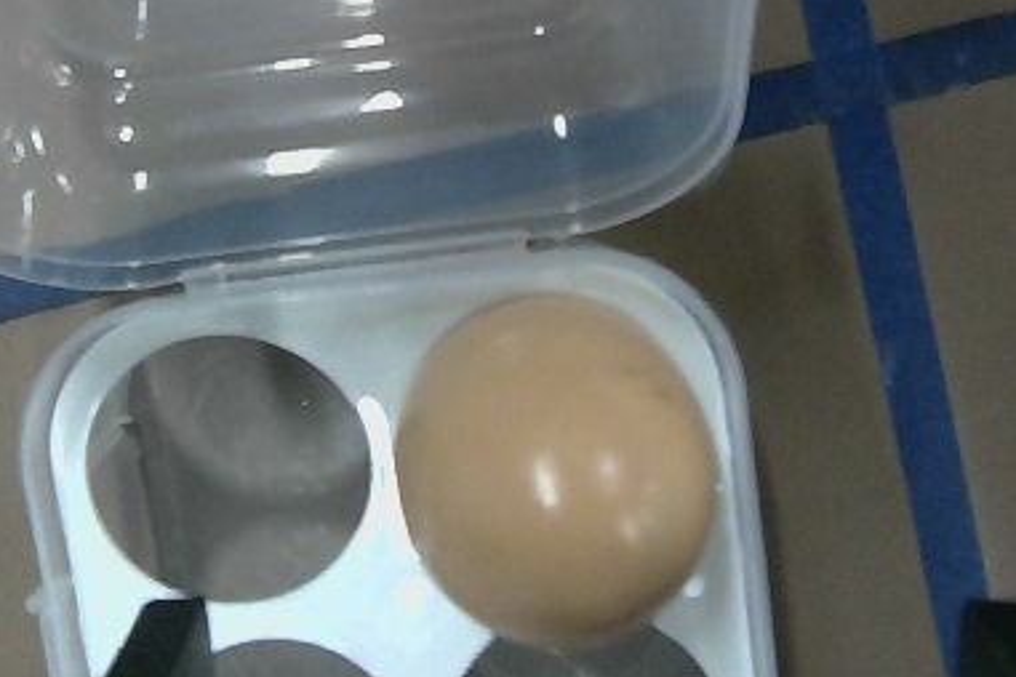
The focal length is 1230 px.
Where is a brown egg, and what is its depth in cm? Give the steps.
Position in the image: (550, 443)
Opposite edges: (477, 316), (631, 624)
Size in pixels = √((631 − 477)² + (624 − 316)²) = 344 px
Actual size ≈ 4.5 cm
Depth = focal length × actual size / size in pixels = 1230 × 4.5 / 344 = 16.1 cm
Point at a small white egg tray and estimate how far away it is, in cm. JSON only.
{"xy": [361, 323], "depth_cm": 17.8}
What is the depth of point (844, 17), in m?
0.196
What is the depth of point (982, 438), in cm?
20.3
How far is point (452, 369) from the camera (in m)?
0.166
